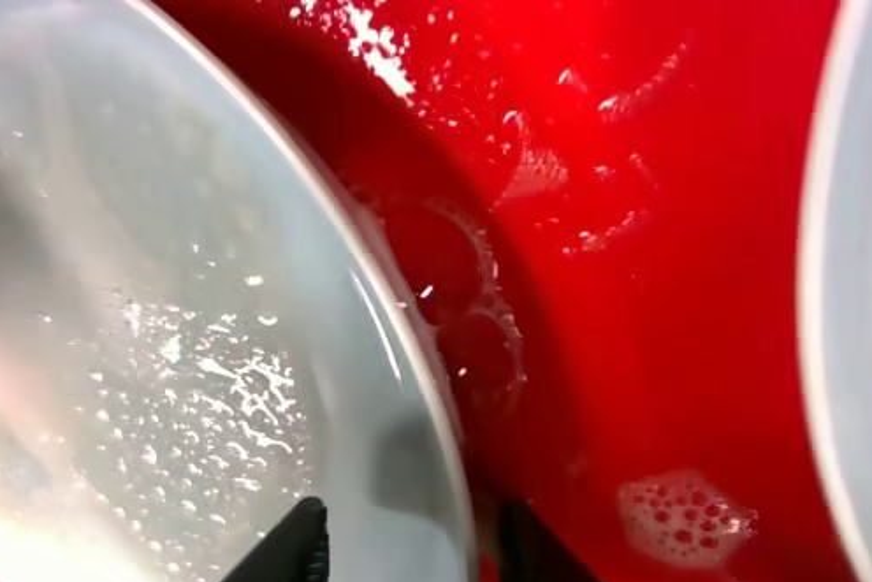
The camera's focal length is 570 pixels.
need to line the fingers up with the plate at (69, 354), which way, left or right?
left
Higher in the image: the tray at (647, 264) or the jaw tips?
the tray at (647, 264)
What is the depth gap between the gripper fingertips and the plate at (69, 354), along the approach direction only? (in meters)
0.033
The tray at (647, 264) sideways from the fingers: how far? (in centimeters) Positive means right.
+3.1
